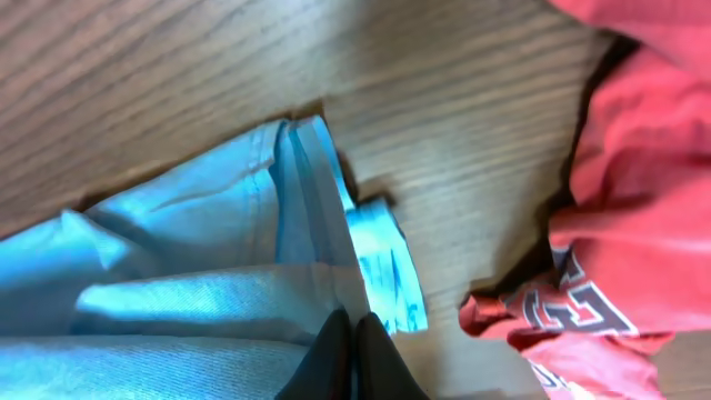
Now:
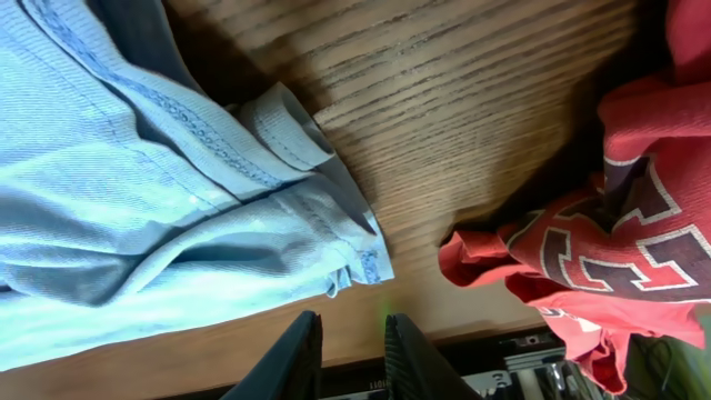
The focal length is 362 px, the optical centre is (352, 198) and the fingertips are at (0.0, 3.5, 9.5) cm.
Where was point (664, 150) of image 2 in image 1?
[577, 243]
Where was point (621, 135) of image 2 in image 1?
[556, 234]
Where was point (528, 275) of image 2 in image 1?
[522, 331]
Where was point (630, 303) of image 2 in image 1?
[597, 360]
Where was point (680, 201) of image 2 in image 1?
[584, 268]
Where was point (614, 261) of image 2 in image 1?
[559, 304]
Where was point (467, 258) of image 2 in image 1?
[478, 316]
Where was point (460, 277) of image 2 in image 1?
[473, 330]
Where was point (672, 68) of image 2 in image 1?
[575, 203]
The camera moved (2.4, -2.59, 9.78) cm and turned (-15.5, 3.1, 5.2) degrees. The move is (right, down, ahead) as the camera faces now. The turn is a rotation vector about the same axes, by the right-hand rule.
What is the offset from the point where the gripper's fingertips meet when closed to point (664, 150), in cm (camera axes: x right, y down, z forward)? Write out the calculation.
Same point in image 1: (577, 243)
Lens distortion: small
Corrected for the turn = (577, 243) rotated by (15.5, -3.1, -5.2) degrees = (551, 125)
Shift in x = 551 − 664 = -113 px
Pixels from centre = 551 − 352 = 199 px
Depth = (focal length × move right − pixels from centre × move ahead) / shift = (362 × 2.4 − 199 × 9.78) / (-113) = (868.8 − 1946.22) / (-113) = -1077.42 / (-113) = 9.5 cm
Right of the camera ≈ 8.3 cm
Down from the camera ≈ -1.3 cm
Offset = (right, down, depth) − fingertips = (8.3, -1.3, 9.5) − (0.0, 3.5, 9.5) = (8.3, -4.8, 0.0) cm
Would the fingertips close on that exact spot? no
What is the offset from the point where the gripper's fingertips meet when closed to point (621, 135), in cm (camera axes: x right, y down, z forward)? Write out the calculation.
Same point in image 1: (556, 234)
Lens distortion: small
Corrected for the turn = (556, 234) rotated by (15.5, -3.1, -5.2) degrees = (532, 118)
Shift in x = 532 − 621 = -89 px
Pixels from centre = 532 − 352 = 180 px
Depth = (focal length × move right − pixels from centre × move ahead) / shift = (362 × 2.4 − 180 × 9.78) / (-89) = (868.8 − 1760.4) / (-89) = -891.6 / (-89) = 10.0 cm
Right of the camera = (x − centre x) × depth / focal length = (621 − 352) × 10.0 / 362 = 7.4 cm
Down from the camera = (y − centre y) × depth / focal length = (135 − 198) × 10.0 / 362 = -1.7 cm
Offset = (right, down, depth) − fingertips = (7.4, -1.7, 10.0) − (0.0, 3.5, 9.5) = (7.4, -5.2, 0.5) cm
Would the fingertips close on that exact spot? no
